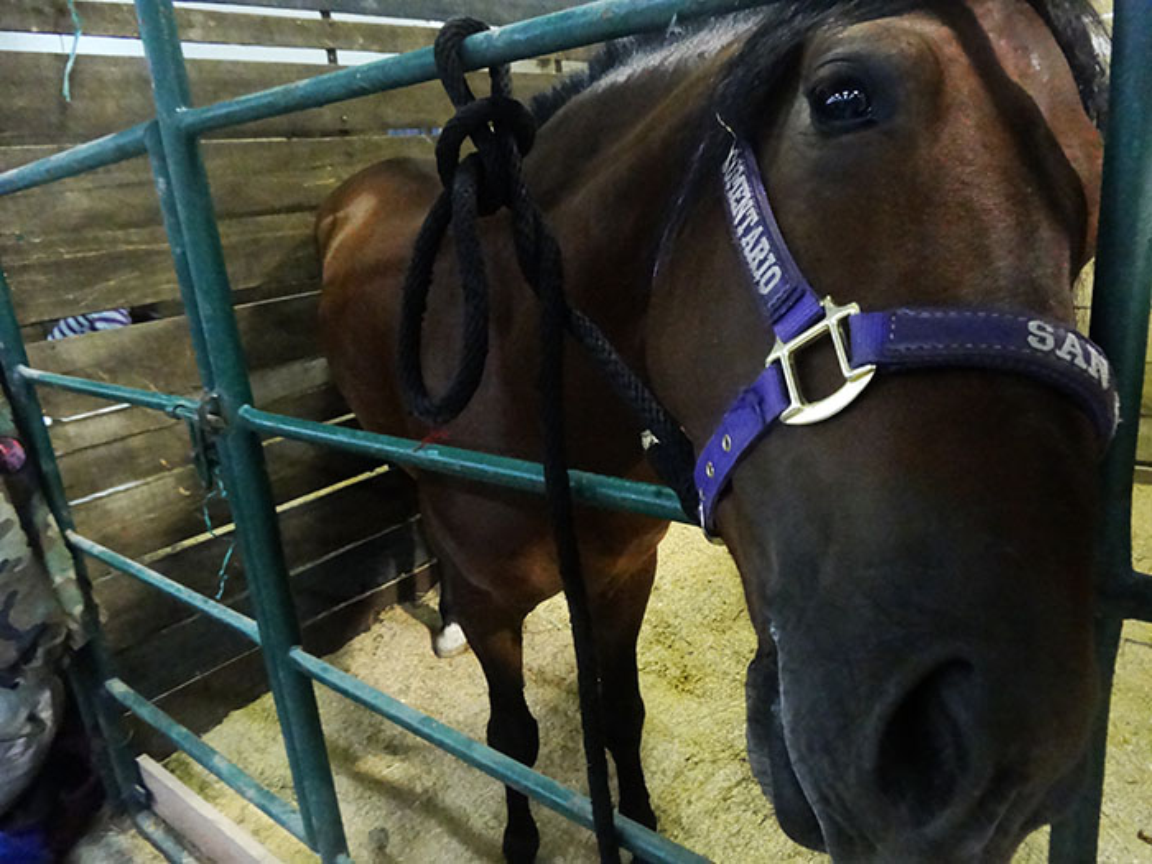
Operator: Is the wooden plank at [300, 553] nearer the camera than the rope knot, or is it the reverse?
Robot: rope knot
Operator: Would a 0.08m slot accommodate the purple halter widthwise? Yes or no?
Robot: No.
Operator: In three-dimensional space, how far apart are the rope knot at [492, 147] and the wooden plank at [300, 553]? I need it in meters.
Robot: 1.424
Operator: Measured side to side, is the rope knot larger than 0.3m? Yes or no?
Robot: No.
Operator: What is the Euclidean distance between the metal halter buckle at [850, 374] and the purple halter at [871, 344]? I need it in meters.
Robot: 0.021
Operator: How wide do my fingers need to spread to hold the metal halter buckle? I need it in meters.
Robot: 0.063
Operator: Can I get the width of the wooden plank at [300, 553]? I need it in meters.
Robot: 0.150
